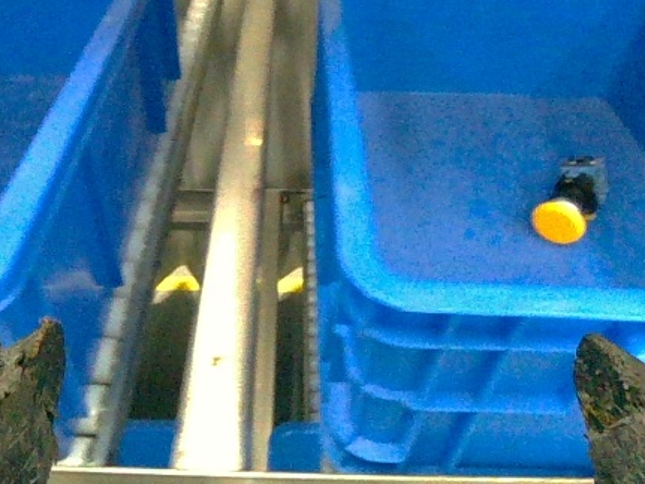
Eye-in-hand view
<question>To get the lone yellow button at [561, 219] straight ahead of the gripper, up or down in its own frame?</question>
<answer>down</answer>
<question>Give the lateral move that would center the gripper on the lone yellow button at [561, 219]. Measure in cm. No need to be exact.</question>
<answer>22 cm right</answer>
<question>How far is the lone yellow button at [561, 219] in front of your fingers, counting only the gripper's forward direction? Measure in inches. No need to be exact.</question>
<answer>13 in</answer>
